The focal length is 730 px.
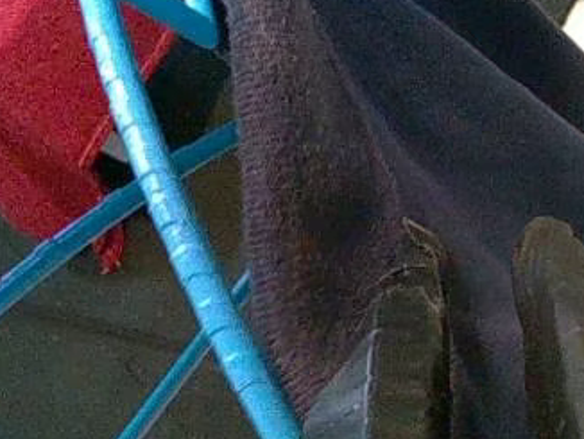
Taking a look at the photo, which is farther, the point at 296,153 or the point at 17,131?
the point at 17,131

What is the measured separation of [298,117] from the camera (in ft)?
0.296

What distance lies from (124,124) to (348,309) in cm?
4.3

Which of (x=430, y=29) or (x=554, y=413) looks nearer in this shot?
(x=554, y=413)

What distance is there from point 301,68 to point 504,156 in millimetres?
83

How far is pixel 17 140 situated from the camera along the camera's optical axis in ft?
3.935

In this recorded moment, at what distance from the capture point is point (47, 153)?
120.7 cm

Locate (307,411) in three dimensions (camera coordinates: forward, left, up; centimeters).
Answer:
(8.6, -0.2, -2.2)

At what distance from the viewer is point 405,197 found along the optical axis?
0.127 m

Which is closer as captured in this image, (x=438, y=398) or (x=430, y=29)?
(x=438, y=398)

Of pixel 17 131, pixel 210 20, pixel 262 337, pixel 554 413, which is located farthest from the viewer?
pixel 17 131

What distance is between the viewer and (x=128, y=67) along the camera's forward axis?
0.113 m

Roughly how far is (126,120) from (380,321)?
51 millimetres

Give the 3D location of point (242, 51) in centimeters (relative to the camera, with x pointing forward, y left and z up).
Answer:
(9.3, 0.6, 2.1)

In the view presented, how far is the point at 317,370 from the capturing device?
89 millimetres

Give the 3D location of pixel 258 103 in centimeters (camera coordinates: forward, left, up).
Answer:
(9.0, 0.4, 1.4)

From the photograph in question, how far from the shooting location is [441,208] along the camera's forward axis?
0.453 ft

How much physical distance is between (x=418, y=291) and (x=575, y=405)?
0.082 ft

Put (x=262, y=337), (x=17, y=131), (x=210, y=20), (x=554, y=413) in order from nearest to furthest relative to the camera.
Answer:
(x=554, y=413), (x=262, y=337), (x=210, y=20), (x=17, y=131)

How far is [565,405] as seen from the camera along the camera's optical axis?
6.6cm

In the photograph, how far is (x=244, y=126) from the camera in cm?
9.1

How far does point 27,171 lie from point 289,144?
48.16 inches
